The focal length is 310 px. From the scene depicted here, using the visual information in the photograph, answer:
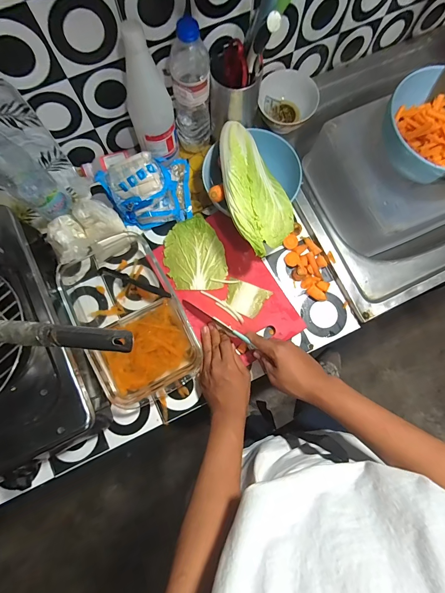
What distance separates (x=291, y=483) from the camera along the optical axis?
13.23 inches

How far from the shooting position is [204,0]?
1.419 feet

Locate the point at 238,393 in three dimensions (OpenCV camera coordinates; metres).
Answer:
(0.025, 0.158, 0.498)

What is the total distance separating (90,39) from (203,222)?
0.998 ft

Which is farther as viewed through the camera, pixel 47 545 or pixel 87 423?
pixel 47 545

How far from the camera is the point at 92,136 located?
56.2 centimetres

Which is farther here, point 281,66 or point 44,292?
point 281,66

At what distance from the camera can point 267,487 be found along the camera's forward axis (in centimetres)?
32.9

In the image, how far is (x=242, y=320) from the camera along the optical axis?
1.874 ft

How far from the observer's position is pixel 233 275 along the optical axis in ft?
1.948

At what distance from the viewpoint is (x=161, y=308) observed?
22.12 inches

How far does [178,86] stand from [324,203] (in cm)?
39.9

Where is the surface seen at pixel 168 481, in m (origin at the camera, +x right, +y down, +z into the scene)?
(-0.224, 0.772, 1.281)

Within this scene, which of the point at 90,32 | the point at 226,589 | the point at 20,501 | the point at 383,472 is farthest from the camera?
the point at 20,501

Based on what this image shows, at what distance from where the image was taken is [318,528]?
0.906ft

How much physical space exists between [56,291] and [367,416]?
521 millimetres

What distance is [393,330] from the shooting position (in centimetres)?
140.8

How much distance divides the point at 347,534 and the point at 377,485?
73 millimetres

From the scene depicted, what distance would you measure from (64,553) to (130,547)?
0.266 meters

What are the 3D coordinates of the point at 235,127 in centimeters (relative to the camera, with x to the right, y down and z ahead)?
(2.2, -29.3, 53.0)

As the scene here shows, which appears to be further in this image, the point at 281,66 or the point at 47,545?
the point at 47,545

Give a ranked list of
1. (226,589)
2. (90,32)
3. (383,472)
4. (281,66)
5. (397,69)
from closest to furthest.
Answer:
(226,589)
(383,472)
(90,32)
(281,66)
(397,69)

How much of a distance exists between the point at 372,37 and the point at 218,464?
85.3cm
